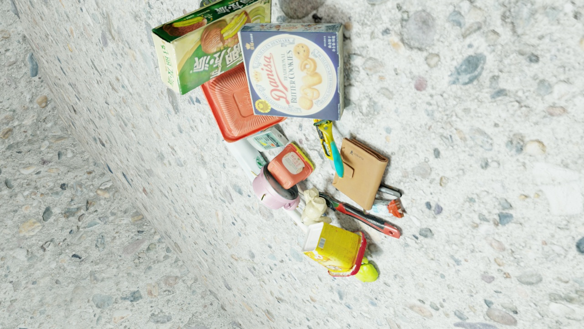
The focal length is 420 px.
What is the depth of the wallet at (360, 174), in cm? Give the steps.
Opposite edges: (368, 146), (349, 197)
True size parallel to the image plane ≈ 11.4 cm
Size in the image = √((368 − 349)² + (197 − 146)²) = 54 px
Distance from the camera = focal length × true size / size in the image = 420 × 11.4 / 54 = 88.7 cm
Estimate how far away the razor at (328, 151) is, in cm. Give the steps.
Opposite edges: (321, 119), (342, 177)
True size parallel to the image plane ≈ 12.6 cm
Size in the image = √((342 − 321)² + (177 − 119)²) = 62 px
Distance from the camera = focal length × true size / size in the image = 420 × 12.6 / 62 = 85.4 cm
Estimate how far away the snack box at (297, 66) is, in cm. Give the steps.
Opposite edges: (245, 71), (343, 71)
True size parallel to the image plane ≈ 18.3 cm
Size in the image = 343 − 245 = 98 px
Distance from the camera = focal length × true size / size in the image = 420 × 18.3 / 98 = 78.4 cm
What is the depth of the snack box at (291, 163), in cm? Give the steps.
Opposite edges: (303, 151), (275, 179)
True size parallel to the image plane ≈ 9.6 cm
Size in the image = √((303 − 275)² + (179 − 151)²) = 40 px
Distance from the camera = focal length × true size / size in the image = 420 × 9.6 / 40 = 100.8 cm
